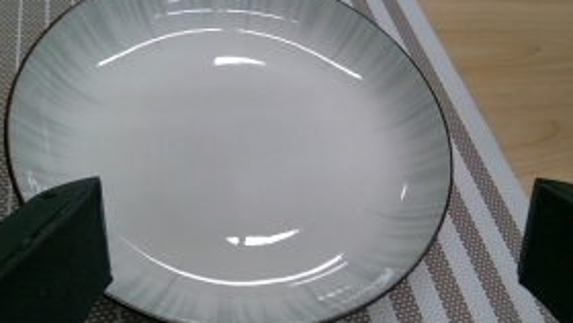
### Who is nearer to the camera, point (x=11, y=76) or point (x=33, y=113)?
point (x=33, y=113)

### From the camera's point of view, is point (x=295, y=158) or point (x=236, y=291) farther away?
point (x=295, y=158)

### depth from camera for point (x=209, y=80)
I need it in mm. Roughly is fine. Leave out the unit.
223

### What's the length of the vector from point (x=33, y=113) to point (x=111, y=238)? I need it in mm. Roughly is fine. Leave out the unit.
56

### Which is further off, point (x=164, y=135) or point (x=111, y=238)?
point (x=164, y=135)

